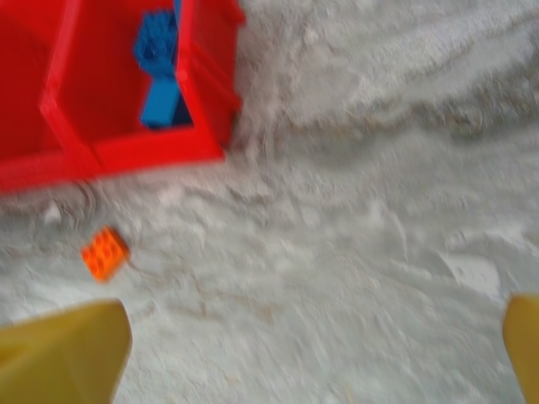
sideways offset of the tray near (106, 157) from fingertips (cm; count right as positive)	-16
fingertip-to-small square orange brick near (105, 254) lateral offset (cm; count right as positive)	-17
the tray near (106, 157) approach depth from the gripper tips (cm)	20
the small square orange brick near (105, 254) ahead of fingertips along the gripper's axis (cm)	18
